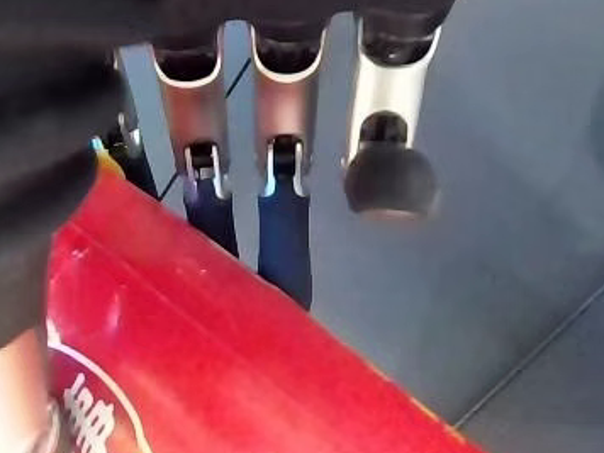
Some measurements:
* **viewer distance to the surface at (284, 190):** 0.146 m
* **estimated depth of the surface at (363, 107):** 0.133 m
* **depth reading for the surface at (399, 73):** 0.126 m
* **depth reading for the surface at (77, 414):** 0.108 m
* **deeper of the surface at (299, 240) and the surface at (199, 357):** The surface at (299, 240)
